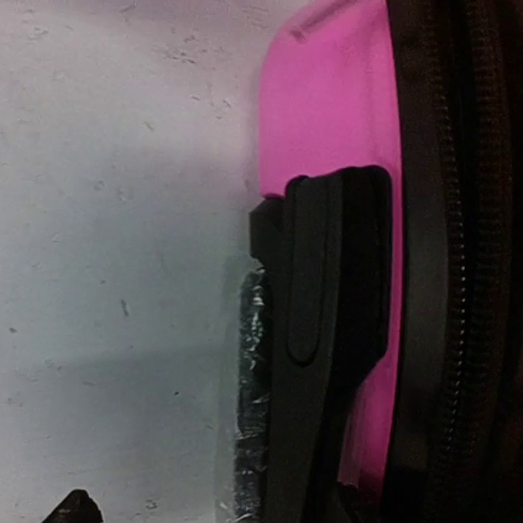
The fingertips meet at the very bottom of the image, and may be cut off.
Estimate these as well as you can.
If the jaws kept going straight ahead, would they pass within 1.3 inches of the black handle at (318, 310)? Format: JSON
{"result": false}
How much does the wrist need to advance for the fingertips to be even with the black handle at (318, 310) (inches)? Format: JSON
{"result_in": 0.9}
